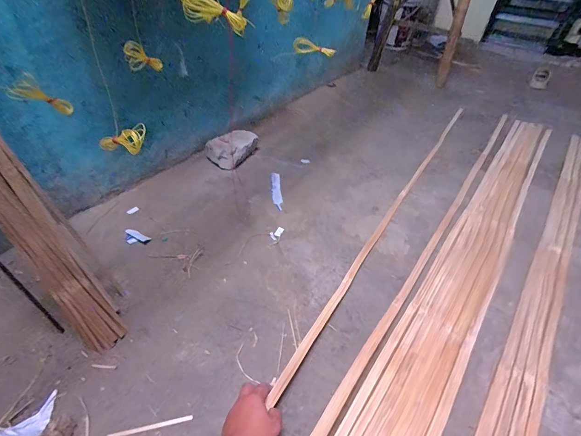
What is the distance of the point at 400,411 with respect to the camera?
2.130 feet

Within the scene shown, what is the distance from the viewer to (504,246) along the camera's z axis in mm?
1005

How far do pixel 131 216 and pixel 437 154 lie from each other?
1209 millimetres

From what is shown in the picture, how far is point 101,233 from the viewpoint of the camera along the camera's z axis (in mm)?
918

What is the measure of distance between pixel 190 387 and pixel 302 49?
0.761 meters

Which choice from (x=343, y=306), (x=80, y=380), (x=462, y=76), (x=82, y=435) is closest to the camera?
(x=82, y=435)

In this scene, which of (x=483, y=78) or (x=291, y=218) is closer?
(x=291, y=218)

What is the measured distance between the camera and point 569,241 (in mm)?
1034

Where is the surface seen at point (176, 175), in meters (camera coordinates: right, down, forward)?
(-0.426, -0.156, 1.180)

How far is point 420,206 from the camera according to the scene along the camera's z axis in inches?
45.37

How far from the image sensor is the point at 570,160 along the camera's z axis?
1.384m

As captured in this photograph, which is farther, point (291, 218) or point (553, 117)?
point (553, 117)

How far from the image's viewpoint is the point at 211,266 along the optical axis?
0.886 meters

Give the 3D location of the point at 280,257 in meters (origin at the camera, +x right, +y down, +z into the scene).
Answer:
(-0.031, 0.112, 0.924)

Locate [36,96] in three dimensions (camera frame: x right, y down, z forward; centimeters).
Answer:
(-54.5, -26.0, 66.3)

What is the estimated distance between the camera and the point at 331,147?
4.636 ft

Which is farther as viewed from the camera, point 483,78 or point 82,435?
point 483,78

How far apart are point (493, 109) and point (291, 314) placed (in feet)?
5.335

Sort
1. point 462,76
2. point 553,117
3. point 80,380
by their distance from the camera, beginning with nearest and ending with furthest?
point 80,380, point 553,117, point 462,76

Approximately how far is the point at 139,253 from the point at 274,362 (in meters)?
0.486

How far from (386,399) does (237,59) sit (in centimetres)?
112.7

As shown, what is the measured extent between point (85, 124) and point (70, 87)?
135mm

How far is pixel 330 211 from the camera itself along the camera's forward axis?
111.7cm
